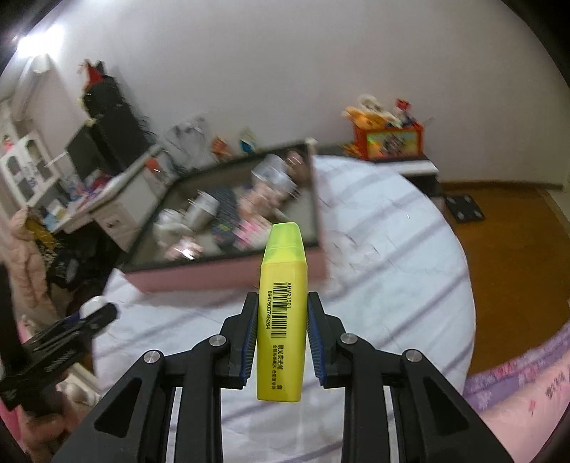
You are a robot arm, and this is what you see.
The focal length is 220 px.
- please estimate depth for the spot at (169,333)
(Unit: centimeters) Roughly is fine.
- 23 centimeters
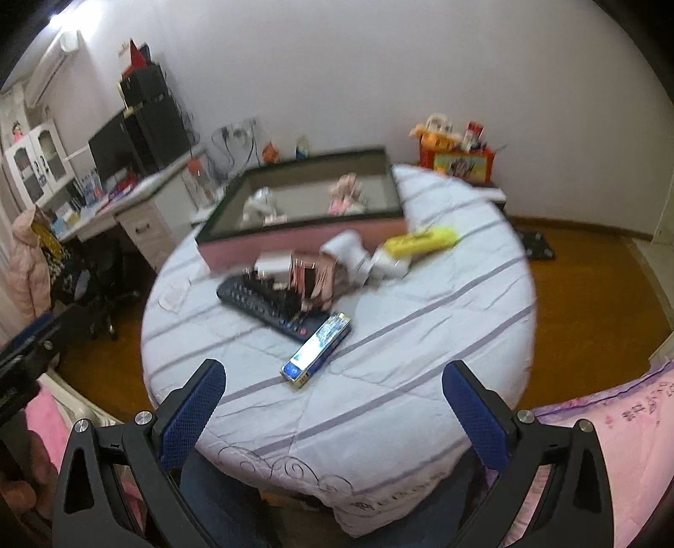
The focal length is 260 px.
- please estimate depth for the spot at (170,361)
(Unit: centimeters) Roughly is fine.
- 25 centimeters
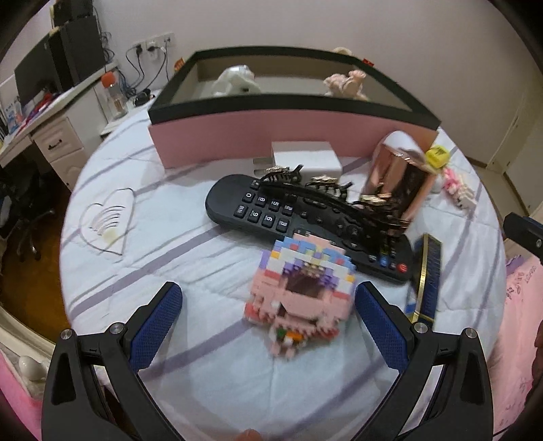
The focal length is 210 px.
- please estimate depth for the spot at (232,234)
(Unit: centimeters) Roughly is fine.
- 13 centimeters
